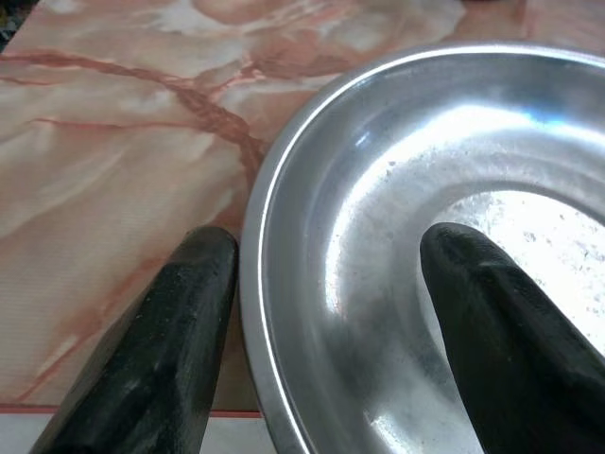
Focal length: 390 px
**I want to know how far the plate at (378, 255) is from the camera.**
12.7 centimetres.

**Camera-to-pixel (405, 304) range?**
11.8 centimetres.

**What's farther from the viewpoint: pixel (309, 50) or pixel (526, 253)?**
Pixel (309, 50).

**How much is the distance from the plate at (378, 255) to pixel (43, 53)?**
18.9 centimetres.

**Between pixel (43, 53) and pixel (278, 392), which is further from where the shot was taken?**
Pixel (43, 53).

**Camera distance of pixel (384, 397)?**
10.5 centimetres.

